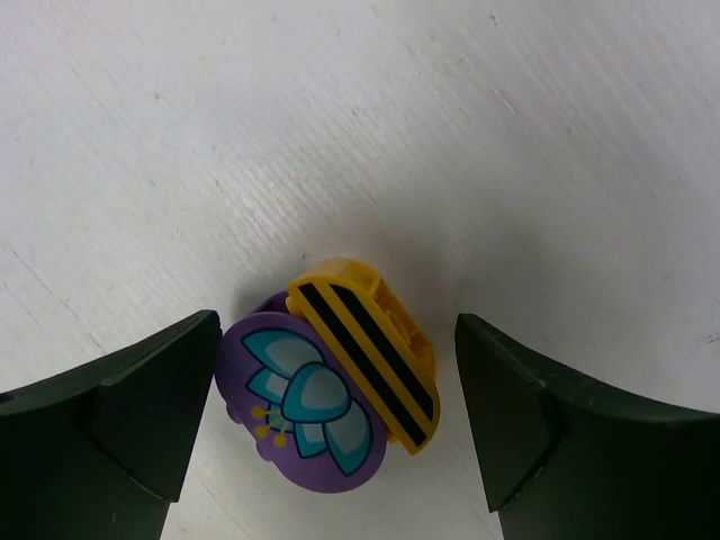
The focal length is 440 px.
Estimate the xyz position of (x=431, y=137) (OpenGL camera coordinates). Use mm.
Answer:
(26, 44, -143)

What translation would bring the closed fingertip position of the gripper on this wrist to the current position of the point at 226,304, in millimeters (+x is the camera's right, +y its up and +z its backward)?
(-41, 6, -15)

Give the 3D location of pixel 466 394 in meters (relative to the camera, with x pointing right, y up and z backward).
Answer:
(0.036, -0.037, -0.137)

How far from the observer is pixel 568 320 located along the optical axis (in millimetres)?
148

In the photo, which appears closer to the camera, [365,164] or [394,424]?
[394,424]

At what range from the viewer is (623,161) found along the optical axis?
137mm

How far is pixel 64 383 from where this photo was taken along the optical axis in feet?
0.285

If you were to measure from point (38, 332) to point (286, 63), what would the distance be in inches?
5.71

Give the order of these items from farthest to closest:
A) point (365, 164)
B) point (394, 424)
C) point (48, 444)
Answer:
point (365, 164) → point (394, 424) → point (48, 444)

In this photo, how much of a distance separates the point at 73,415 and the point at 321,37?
12.7cm

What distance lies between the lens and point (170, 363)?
0.113 metres

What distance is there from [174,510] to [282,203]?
138 millimetres

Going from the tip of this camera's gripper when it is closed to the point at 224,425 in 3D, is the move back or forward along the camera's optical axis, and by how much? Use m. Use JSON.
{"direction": "forward", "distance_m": 0.024}

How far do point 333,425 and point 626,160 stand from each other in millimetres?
121

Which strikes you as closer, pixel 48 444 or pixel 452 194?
pixel 48 444

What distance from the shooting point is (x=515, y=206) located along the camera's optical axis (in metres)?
0.144

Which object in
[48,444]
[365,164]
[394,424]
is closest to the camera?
[48,444]

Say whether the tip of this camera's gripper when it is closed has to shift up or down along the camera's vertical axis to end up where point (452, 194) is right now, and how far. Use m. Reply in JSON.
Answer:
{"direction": "up", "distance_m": 0.043}

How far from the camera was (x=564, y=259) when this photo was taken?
144 mm

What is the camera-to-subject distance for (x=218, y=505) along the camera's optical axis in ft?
0.595

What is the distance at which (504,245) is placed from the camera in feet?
0.480

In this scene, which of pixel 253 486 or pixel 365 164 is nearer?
pixel 365 164

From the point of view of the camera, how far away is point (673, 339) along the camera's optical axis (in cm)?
14.4

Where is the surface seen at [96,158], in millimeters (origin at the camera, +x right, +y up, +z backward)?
(-94, 43, -161)

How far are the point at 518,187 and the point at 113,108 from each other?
0.470 ft

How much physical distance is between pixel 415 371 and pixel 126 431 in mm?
73

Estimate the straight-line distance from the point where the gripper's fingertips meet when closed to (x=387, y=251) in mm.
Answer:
30
